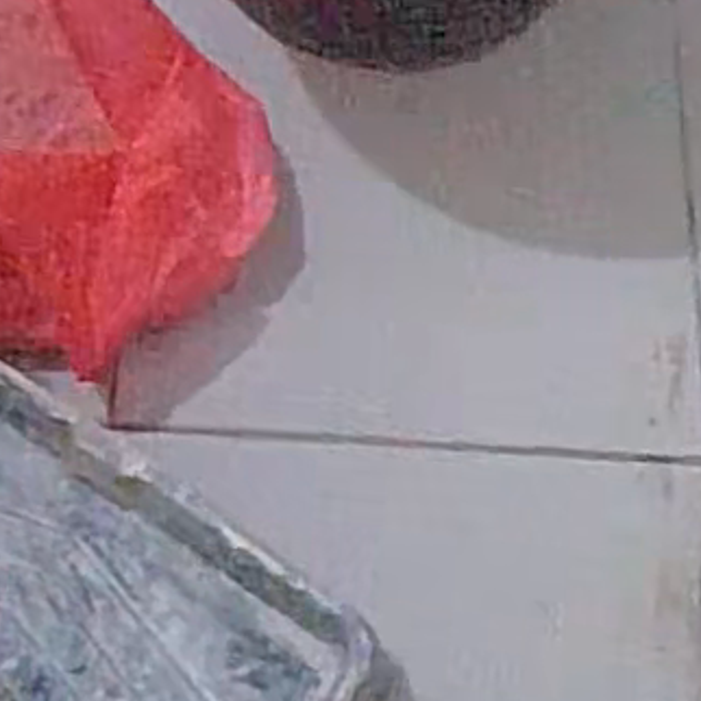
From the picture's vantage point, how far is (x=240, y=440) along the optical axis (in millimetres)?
671

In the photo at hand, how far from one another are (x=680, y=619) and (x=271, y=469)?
8.09 inches

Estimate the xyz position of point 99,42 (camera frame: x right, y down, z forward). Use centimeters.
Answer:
(-11.2, -13.7, 59.2)

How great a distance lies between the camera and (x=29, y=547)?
1.900ft

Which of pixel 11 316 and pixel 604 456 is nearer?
pixel 11 316

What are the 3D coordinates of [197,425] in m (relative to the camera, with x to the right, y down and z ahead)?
(-0.076, 0.037, 0.669)

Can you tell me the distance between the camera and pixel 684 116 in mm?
771

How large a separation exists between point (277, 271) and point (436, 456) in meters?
0.12

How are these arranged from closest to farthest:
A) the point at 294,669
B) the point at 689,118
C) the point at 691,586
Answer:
the point at 294,669 → the point at 691,586 → the point at 689,118

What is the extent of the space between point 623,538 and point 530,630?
6.3cm

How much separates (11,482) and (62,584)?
49mm

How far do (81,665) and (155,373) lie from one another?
0.488 feet

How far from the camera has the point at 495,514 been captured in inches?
26.66

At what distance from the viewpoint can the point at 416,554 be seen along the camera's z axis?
2.246ft

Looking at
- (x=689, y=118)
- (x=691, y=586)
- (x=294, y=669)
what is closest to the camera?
(x=294, y=669)

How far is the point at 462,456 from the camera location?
2.215 ft

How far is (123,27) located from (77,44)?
0.03 meters

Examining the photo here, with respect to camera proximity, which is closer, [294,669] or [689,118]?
[294,669]

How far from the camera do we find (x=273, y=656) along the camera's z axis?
0.57 metres

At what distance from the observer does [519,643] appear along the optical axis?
26.40 inches

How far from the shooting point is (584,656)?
659 mm

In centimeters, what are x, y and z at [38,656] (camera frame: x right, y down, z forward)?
(-13.1, 12.8, 57.0)

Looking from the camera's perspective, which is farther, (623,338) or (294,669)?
(623,338)
